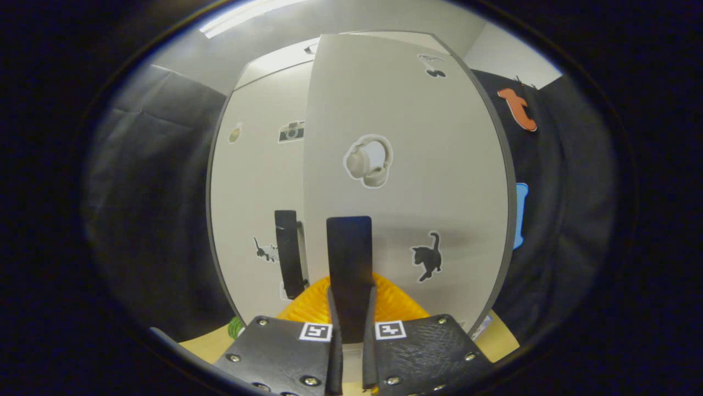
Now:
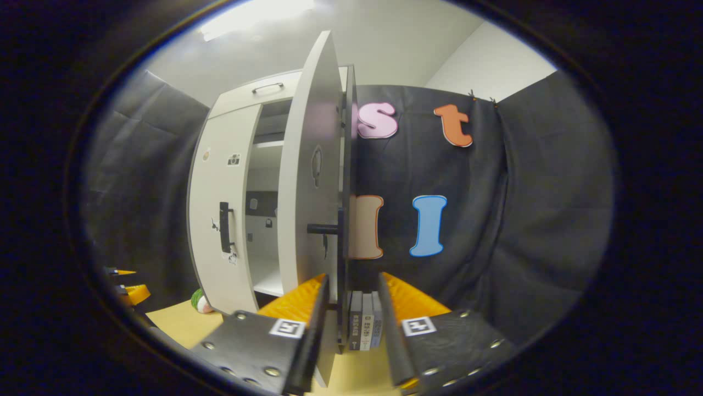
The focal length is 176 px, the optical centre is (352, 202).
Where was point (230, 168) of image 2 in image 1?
[286, 144]
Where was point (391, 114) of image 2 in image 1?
hidden
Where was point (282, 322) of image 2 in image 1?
on the gripper
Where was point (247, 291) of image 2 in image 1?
hidden
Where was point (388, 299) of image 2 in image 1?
on the gripper
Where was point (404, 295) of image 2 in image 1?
on the gripper
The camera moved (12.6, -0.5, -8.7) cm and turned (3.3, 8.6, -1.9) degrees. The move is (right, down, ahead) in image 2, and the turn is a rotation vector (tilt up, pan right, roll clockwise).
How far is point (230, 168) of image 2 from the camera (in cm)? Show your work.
Same point in image 1: (286, 144)
Lens distortion: too large to triangulate
Depth ~ 28.3 cm
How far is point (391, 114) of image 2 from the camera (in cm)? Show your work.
Same point in image 1: hidden, so can't triangulate
Depth ~ 70.8 cm
